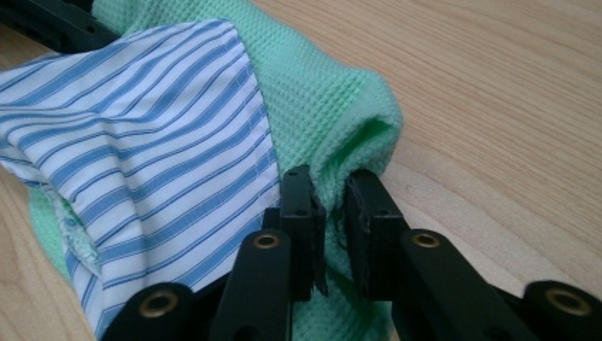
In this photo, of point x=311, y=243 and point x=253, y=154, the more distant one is point x=253, y=154.
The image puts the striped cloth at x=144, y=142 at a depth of 4 inches.
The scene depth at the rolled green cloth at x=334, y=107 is 4 inches.
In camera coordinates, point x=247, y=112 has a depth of 4 inches.
